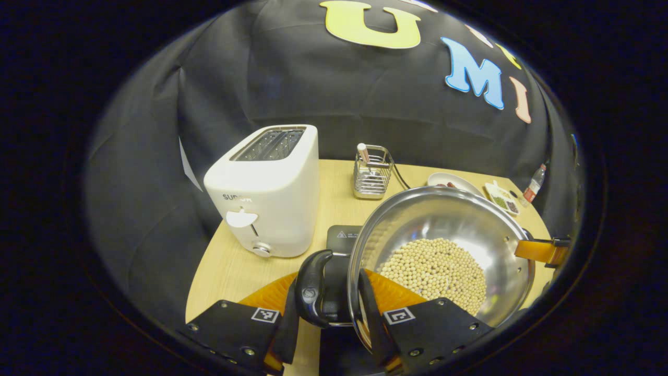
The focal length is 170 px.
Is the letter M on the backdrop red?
No, the letter M is light blue.
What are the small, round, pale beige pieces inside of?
They are inside the shiny metal pan in front of you.
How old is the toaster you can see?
I can't tell the toaster's age from a photo.
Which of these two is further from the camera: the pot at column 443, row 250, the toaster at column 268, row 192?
The pot
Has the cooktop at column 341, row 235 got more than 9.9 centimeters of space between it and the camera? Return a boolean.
True
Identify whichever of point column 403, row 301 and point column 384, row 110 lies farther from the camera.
Point column 384, row 110
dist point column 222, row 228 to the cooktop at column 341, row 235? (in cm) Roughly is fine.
25 centimeters
